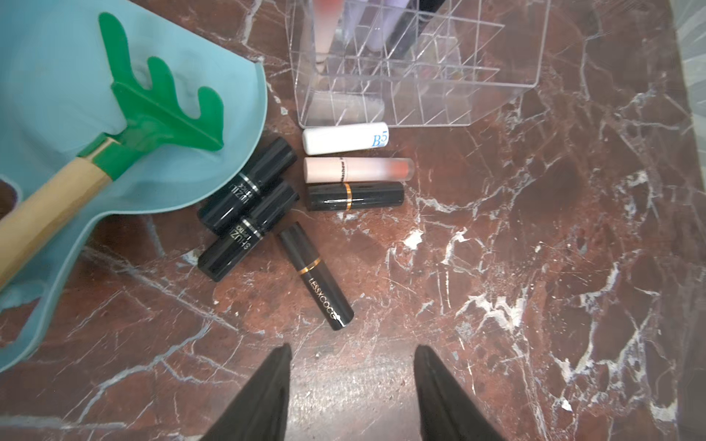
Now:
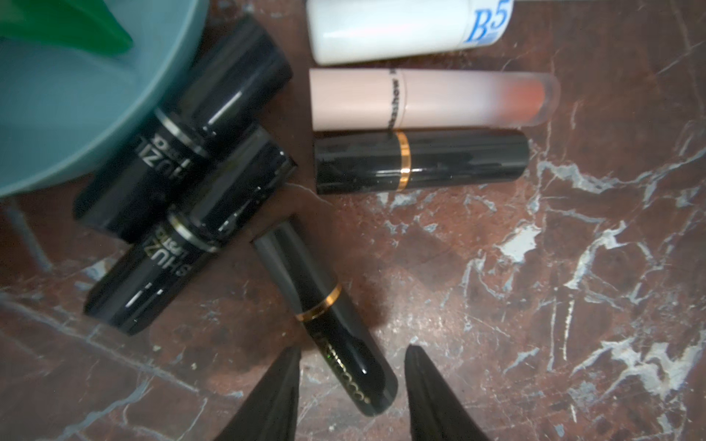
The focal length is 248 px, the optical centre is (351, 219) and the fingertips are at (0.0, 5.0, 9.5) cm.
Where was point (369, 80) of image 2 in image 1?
[331, 161]
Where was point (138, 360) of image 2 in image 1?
[205, 310]
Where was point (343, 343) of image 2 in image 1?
[324, 284]
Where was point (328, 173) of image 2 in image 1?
[315, 200]
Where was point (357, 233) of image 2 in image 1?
[328, 234]
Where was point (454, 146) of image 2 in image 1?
[372, 189]
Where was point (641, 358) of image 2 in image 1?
[492, 306]
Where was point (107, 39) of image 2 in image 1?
[212, 144]
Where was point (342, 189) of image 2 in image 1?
[321, 207]
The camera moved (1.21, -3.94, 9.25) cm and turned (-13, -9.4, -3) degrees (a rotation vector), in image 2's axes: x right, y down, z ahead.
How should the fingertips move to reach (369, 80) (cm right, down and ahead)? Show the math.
In image 1: (331, 161)
Lens distortion: small, but non-square pixels can throw off triangulation
Estimated depth ≈ 8.0 cm
Right of the camera ≈ 0.6 cm
Down from the camera ≈ -4.2 cm
Offset = (right, down, depth) - fingertips = (0.6, -4.2, 8.0) - (0.0, 5.0, 9.5) = (0.6, -9.2, -1.5) cm
Would the fingertips close on that exact spot? no
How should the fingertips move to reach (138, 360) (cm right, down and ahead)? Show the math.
In image 1: (205, 310)
Lens distortion: small
With the camera's turn undone = (205, 310) rotated by (13, 9.4, 3) degrees = (258, 240)
Parallax in x = 258 - 138 = 120 px
Pixels from centre = 258 - 351 = -93 px
Depth = (focal length * move right - pixels from centre * move ahead) / parallax = (248 * 1.21 - (-93) * 9.25) / 120 = (300.08 - (-860.25)) / 120 = 1160.33 / 120 = 9.7 cm
Right of the camera ≈ -8.3 cm
Down from the camera ≈ 5.2 cm
Offset = (right, down, depth) - fingertips = (-8.3, 5.2, 9.7) - (0.0, 5.0, 9.5) = (-8.3, 0.2, 0.2) cm
Would the fingertips close on that exact spot? no
